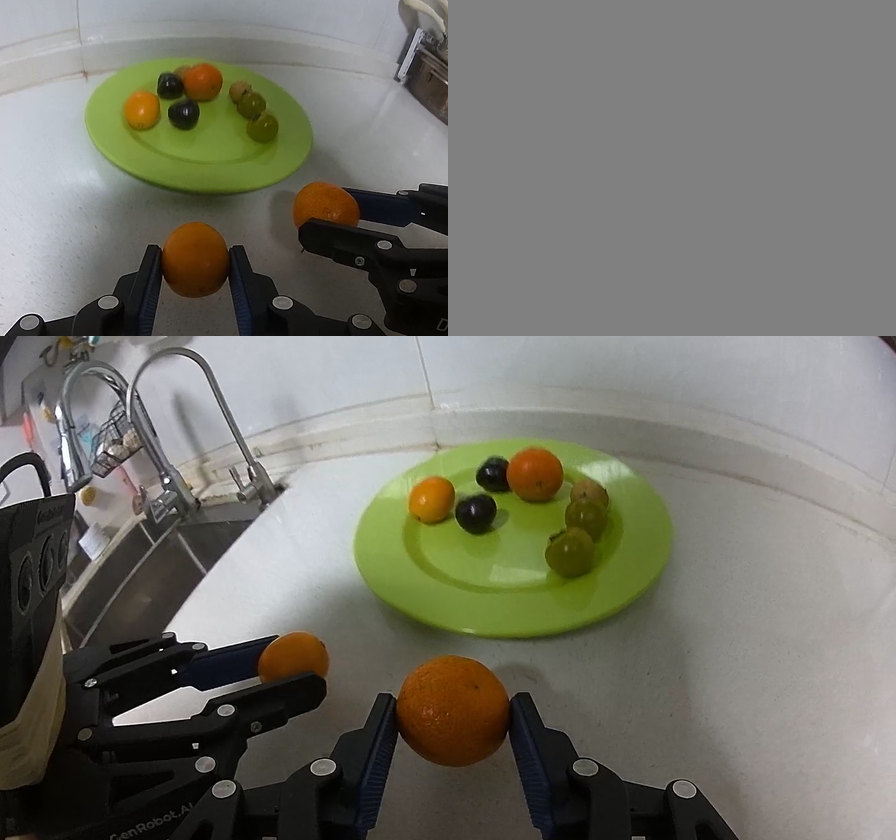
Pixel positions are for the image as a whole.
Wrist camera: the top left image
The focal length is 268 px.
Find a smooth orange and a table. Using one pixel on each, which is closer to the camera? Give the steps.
Smooth orange: at (195, 260), depth ≈ 10.4 cm
Table: at (25, 202), depth ≈ 17.5 cm
Depths: 10.4 < 17.5
Answer: smooth orange
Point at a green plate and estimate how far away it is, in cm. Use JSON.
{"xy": [198, 173], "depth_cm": 19.4}
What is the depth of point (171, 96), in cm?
26.6
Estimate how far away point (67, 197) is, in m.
0.184
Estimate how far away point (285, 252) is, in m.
0.173
